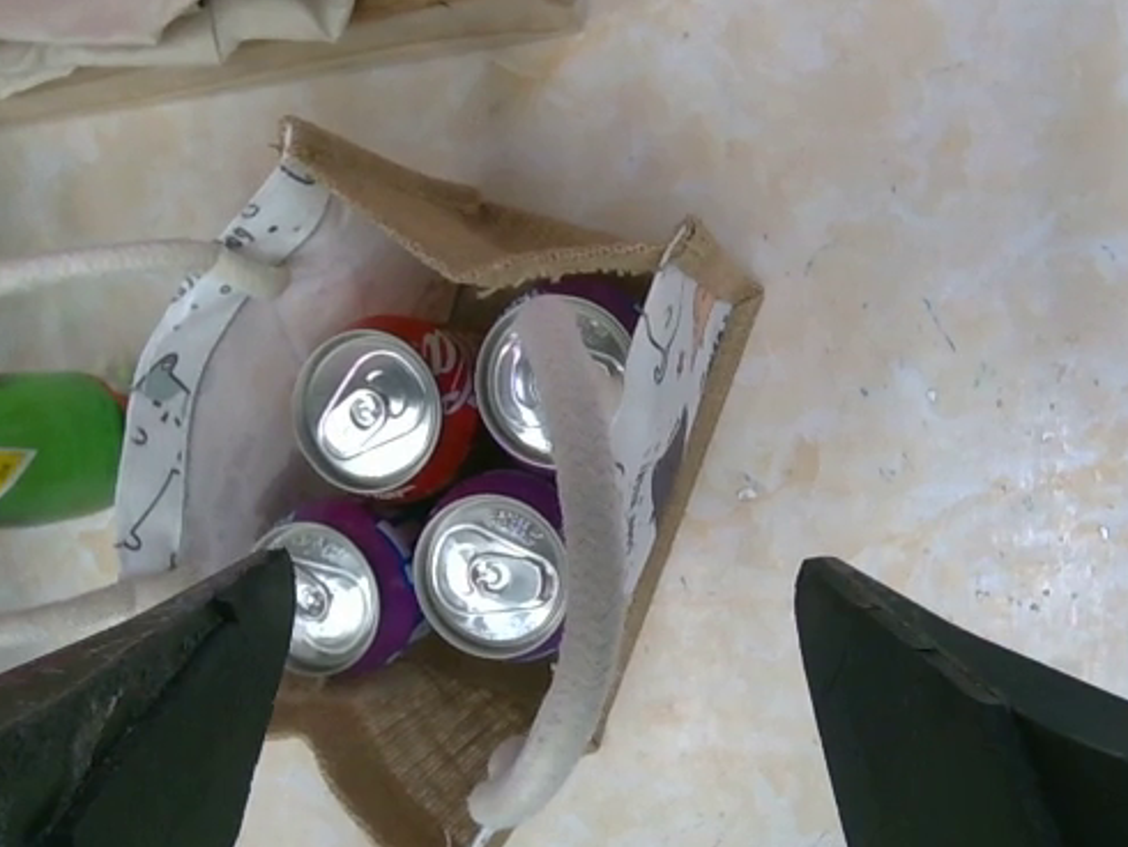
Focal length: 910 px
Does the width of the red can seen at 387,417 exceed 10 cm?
Nope.
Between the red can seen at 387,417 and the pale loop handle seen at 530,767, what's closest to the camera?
The pale loop handle.
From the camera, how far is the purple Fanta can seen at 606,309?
~28 cm.
